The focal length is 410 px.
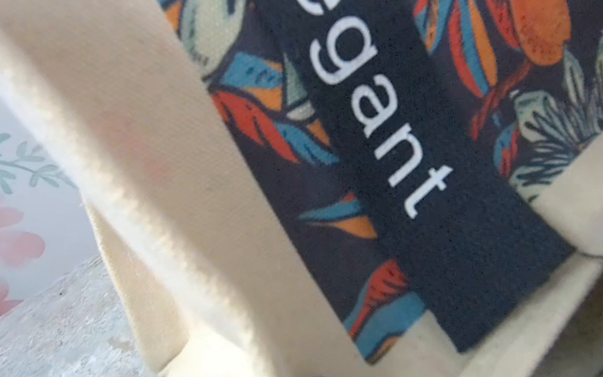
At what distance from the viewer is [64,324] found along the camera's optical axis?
0.331 m

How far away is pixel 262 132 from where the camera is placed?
0.099 metres

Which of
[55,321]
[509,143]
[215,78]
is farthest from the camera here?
[55,321]

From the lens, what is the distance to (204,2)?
96mm

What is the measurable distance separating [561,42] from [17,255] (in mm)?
496

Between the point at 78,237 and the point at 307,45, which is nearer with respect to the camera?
the point at 307,45

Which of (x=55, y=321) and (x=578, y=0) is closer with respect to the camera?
(x=578, y=0)

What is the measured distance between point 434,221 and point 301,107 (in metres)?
0.044

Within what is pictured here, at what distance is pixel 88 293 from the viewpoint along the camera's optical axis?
1.161 ft

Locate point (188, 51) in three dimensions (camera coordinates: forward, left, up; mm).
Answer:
(95, 26, 30)

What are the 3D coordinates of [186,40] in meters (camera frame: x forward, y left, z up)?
(0.095, 0.026, 0.032)

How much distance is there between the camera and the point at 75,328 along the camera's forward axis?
321 mm

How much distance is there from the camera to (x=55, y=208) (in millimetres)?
428

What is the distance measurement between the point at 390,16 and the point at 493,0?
0.038 meters

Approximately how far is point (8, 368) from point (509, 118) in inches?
14.56

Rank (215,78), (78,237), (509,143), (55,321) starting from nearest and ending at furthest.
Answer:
(215,78)
(509,143)
(55,321)
(78,237)

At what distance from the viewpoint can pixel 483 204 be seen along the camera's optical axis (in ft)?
0.355

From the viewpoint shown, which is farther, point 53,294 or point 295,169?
point 53,294

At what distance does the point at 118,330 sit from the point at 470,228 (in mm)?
266

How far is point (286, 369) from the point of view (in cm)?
7.5

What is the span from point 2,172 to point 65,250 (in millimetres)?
93

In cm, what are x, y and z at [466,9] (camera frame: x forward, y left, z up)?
(11.7, -4.9, 5.0)

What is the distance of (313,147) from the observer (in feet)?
0.336
